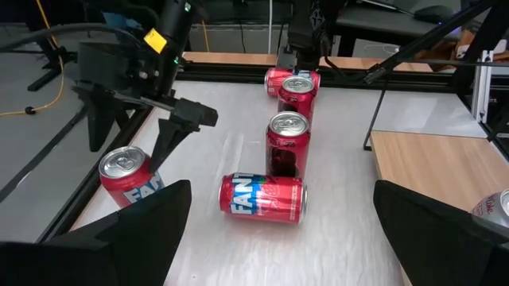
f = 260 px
The silver can at pixel (495,199) never gets reached by a sideways scan starting at the image centre if the scan goes which way, right or left? left
If crop_x is updated from the red Fanta can at pixel (130,183)'s center x to the silver can at pixel (495,199)'s center x, does the crop move toward the right or left? right
Nudging the red Fanta can at pixel (130,183) so it sits nearer the image's vertical centre line means moving it which way, left or right? right
